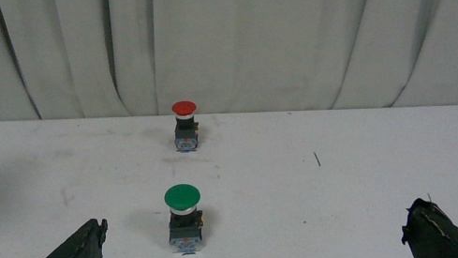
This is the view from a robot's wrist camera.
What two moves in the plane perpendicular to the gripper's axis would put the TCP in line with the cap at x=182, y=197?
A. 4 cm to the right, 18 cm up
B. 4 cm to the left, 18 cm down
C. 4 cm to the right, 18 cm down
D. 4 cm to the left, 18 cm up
B
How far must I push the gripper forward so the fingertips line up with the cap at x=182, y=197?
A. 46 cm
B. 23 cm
B
